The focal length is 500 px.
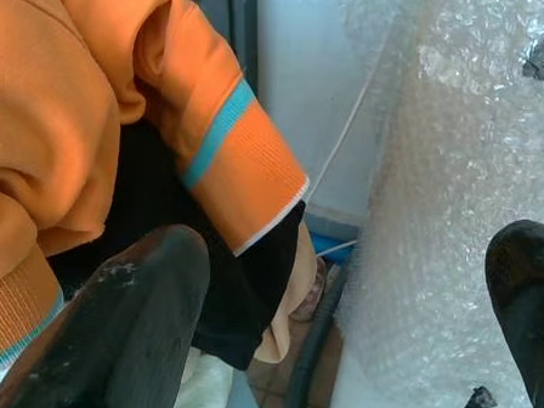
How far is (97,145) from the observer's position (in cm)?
14.4

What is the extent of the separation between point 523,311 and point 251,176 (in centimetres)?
12.2

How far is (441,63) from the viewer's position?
0.235 meters

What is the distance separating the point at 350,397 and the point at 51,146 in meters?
0.458

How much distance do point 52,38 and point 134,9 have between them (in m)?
0.047

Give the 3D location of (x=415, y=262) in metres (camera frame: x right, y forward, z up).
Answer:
(0.090, 0.299, -0.037)

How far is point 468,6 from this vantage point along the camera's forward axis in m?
0.215

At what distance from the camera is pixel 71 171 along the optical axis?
5.23 inches

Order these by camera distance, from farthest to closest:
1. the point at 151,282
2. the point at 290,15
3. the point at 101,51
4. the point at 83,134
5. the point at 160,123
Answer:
the point at 290,15
the point at 160,123
the point at 101,51
the point at 83,134
the point at 151,282

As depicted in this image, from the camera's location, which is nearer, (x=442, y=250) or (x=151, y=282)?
(x=151, y=282)

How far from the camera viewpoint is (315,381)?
2.749 feet

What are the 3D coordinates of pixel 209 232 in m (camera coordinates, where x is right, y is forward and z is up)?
(-0.025, 0.203, -0.012)

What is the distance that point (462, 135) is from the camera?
244 mm

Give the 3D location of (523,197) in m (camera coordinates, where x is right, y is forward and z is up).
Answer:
(0.127, 0.238, 0.003)

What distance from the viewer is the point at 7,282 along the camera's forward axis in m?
0.119

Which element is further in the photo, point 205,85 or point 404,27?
point 404,27

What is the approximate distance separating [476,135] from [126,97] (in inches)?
6.40

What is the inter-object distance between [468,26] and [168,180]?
0.148m

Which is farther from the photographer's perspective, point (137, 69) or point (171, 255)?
point (137, 69)

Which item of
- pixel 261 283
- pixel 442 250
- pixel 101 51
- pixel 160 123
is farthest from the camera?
pixel 442 250

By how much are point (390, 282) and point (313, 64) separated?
2.143 ft

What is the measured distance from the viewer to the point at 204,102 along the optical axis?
0.606 feet

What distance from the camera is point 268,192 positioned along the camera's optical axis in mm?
189
